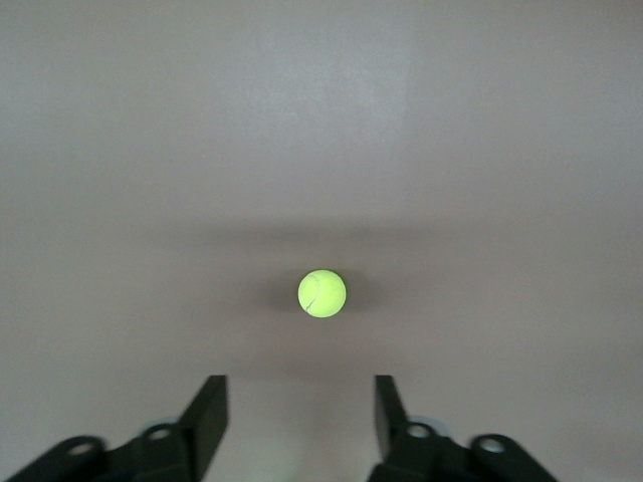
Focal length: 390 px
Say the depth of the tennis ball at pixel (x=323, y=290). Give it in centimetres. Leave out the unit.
50.1

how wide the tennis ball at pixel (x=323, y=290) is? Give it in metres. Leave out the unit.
0.062

